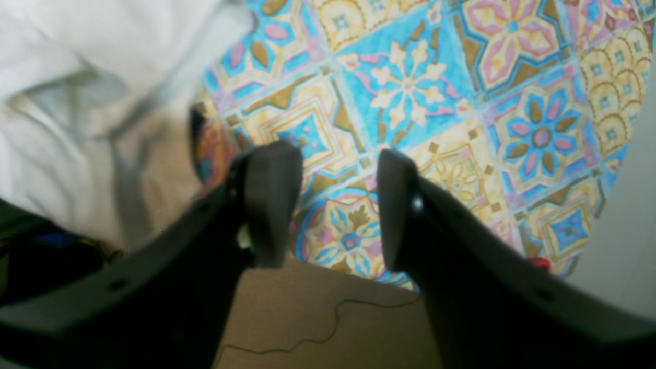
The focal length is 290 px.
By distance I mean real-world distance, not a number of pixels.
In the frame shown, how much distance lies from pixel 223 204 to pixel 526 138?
0.253 meters

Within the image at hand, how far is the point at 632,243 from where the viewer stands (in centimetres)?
27.3

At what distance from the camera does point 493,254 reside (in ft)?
0.207

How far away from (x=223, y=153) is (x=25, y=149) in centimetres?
13.0

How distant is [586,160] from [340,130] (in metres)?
0.221

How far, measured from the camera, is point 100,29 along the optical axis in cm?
18.6

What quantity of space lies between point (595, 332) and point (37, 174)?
284 mm

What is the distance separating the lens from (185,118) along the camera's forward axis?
20.2 centimetres

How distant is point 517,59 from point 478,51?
34mm

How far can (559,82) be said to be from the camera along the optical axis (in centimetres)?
23.2

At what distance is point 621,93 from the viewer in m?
0.242

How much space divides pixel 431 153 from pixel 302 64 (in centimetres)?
12.1

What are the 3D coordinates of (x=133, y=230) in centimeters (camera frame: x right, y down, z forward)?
(-14.3, 3.4, 21.0)

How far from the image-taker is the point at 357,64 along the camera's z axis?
0.691 ft

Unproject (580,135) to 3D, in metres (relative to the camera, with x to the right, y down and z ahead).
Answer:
(0.217, -0.042, 0.244)

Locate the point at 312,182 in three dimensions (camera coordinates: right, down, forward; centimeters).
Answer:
(-1.2, -0.2, 22.3)

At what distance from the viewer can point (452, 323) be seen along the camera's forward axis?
0.073 metres

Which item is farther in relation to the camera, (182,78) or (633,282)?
(633,282)

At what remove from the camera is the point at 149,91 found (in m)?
0.196
